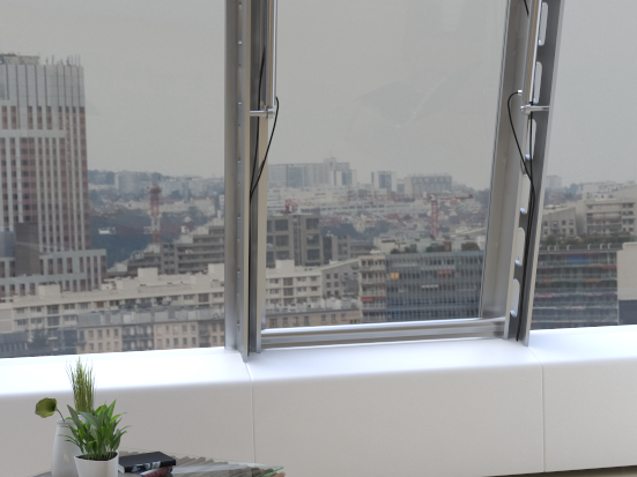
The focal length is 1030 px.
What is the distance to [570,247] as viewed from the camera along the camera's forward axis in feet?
19.2

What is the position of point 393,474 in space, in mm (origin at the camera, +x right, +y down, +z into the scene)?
(385, 1212, 5263)

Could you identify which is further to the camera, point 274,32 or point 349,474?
point 349,474

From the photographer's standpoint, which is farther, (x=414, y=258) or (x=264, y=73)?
(x=414, y=258)

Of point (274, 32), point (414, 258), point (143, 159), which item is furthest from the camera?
point (414, 258)

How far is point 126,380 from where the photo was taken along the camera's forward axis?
5.04 meters

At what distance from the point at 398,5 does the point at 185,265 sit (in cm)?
173

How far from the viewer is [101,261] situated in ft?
17.4

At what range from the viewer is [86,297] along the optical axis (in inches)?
210

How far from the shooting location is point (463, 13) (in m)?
5.32

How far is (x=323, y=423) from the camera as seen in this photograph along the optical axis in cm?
518

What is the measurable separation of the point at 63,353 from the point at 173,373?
0.69m

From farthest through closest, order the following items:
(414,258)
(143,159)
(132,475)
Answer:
(414,258)
(143,159)
(132,475)

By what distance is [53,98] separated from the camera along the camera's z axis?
16.4 ft

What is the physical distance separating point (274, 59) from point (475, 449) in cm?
225

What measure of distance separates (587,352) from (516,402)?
0.51 m

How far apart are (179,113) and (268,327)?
1.28 m

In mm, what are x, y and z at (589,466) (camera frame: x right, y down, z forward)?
(1431, 1209, 5490)

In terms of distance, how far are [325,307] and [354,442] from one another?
805 millimetres

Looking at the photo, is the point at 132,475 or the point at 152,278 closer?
the point at 132,475

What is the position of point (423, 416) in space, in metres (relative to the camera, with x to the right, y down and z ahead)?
(0.54, 0.92, 5.29)

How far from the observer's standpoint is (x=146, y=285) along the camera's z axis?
5390 mm

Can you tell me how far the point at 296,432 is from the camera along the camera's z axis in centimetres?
515
